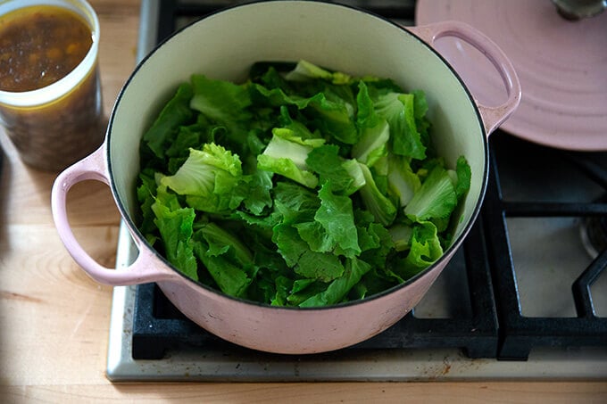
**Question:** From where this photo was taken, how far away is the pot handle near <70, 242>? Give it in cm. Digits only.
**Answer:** 69.5

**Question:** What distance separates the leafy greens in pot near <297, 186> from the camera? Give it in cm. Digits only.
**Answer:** 79.9

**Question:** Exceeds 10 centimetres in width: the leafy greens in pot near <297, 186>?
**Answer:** yes

